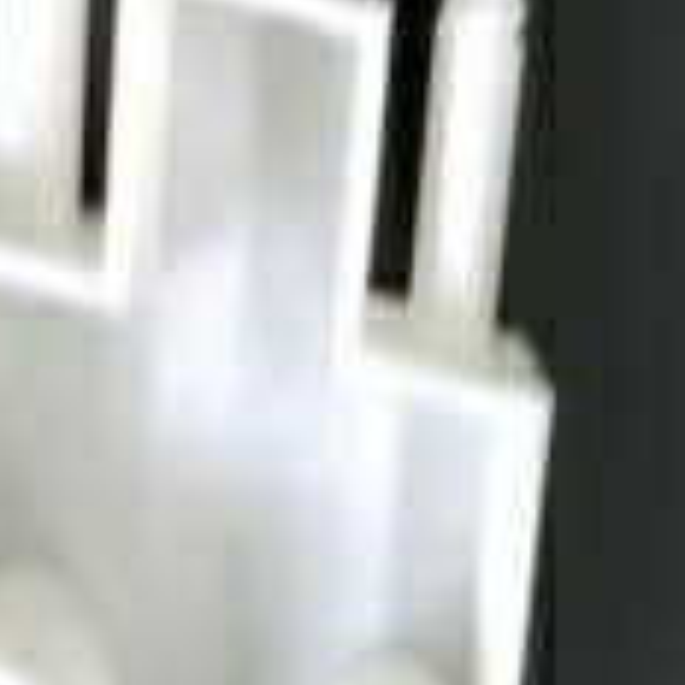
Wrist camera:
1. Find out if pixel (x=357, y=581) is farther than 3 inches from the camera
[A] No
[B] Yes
B
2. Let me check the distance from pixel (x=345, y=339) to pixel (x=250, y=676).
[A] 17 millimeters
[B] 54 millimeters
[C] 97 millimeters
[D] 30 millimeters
B
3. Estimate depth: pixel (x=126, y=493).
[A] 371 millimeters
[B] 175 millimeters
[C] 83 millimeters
B
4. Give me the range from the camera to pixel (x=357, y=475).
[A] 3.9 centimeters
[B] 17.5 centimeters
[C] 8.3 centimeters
B
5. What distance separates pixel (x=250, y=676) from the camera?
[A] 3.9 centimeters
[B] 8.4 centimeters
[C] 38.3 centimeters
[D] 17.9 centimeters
D
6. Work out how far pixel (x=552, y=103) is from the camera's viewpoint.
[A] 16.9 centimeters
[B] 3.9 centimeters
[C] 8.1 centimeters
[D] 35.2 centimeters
A
